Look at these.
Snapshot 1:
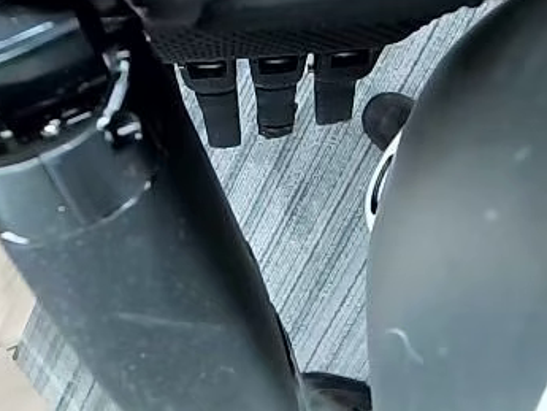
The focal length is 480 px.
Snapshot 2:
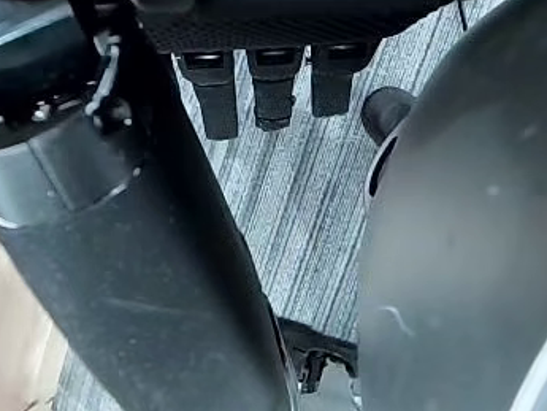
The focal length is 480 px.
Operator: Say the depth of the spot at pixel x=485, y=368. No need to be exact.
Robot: 7 cm
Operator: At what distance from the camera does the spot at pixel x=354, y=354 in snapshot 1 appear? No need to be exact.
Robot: 57 cm
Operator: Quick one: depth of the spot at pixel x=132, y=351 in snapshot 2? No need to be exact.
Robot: 8 cm
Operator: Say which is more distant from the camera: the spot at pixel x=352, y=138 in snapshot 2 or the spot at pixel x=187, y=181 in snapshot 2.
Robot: The spot at pixel x=352, y=138 in snapshot 2
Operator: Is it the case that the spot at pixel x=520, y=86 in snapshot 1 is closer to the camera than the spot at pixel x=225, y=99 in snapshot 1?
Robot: Yes
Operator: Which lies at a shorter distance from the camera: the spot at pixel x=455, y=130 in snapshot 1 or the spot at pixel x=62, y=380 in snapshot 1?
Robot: The spot at pixel x=455, y=130 in snapshot 1
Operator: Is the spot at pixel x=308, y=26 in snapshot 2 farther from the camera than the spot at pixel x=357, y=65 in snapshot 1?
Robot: No
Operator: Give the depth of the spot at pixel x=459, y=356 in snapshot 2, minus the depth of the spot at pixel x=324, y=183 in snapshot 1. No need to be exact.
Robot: -48 cm
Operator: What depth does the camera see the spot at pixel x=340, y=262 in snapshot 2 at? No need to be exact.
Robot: 56 cm
